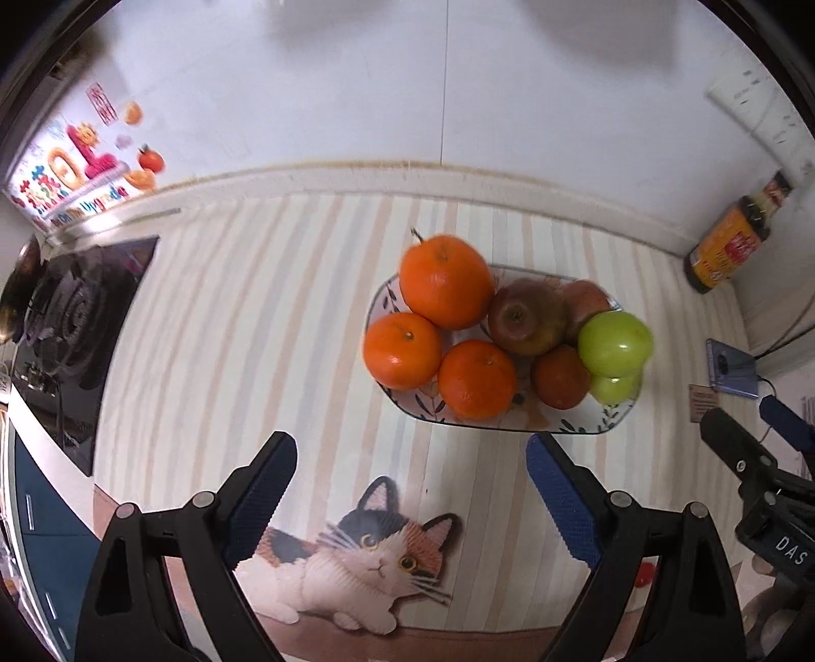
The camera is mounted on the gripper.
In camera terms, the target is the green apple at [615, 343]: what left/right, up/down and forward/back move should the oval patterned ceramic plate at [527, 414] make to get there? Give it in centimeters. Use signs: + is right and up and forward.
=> 4.6, 6.3, -6.5
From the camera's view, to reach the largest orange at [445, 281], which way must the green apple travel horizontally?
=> left
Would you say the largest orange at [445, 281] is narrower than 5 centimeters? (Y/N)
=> N.
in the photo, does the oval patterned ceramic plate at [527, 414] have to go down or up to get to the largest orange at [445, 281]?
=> up
